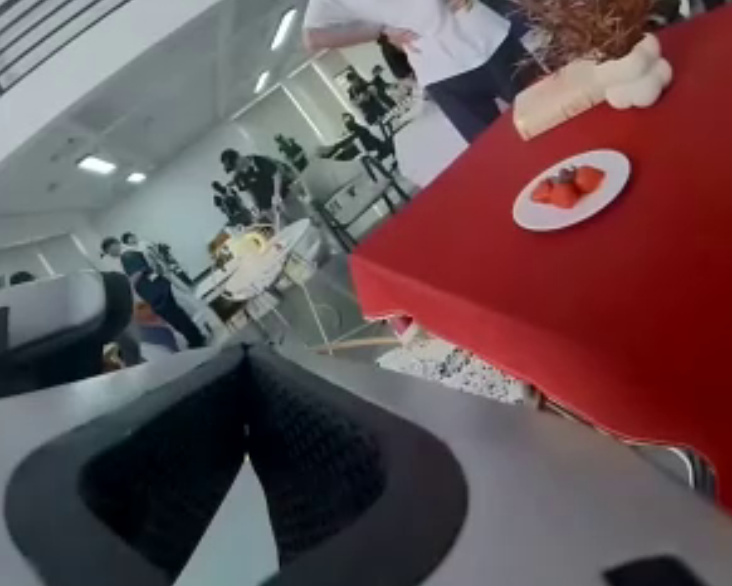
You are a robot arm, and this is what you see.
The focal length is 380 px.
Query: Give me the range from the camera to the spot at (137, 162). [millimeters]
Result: 4041 mm
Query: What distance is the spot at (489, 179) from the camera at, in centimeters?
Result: 63.6 cm
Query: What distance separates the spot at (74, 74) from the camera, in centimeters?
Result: 196.6 cm
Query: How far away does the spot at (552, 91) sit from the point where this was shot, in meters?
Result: 0.617 m
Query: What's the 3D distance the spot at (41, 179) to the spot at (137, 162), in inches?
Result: 51.8 in
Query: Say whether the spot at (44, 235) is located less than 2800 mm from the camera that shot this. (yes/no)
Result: No
